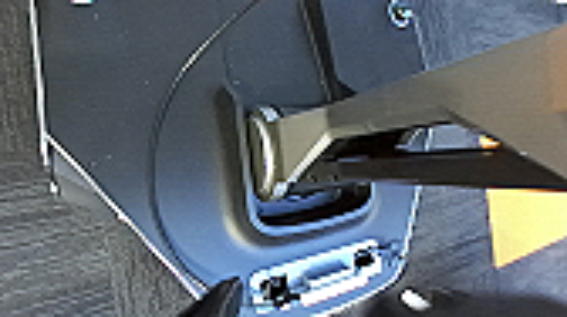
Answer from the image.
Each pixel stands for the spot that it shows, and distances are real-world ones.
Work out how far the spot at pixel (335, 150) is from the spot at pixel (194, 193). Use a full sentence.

The distance of the spot at pixel (335, 150) from the spot at pixel (194, 193) is about 21.3 cm.

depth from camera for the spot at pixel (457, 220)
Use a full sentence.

The spot at pixel (457, 220) has a depth from the camera of 107.1 cm.

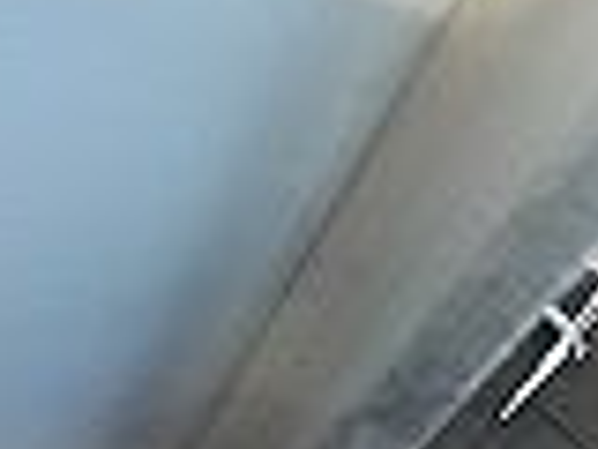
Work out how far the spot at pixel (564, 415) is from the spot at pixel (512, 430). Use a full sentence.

The distance of the spot at pixel (564, 415) from the spot at pixel (512, 430) is about 23.1 cm.

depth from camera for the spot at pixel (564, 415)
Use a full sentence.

The spot at pixel (564, 415) has a depth from the camera of 185.9 cm.

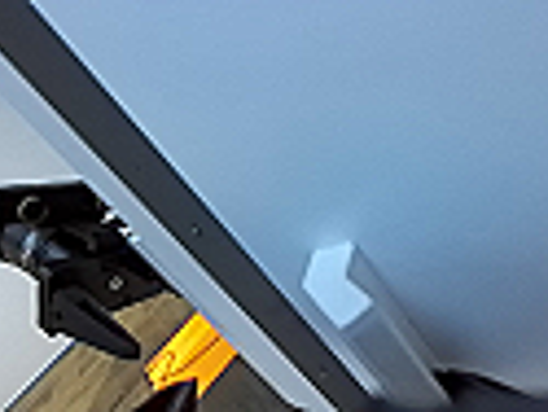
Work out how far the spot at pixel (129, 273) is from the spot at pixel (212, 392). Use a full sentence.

The distance of the spot at pixel (129, 273) from the spot at pixel (212, 392) is about 166.2 cm.

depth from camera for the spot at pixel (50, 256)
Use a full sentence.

The spot at pixel (50, 256) has a depth from the camera of 28.8 cm.

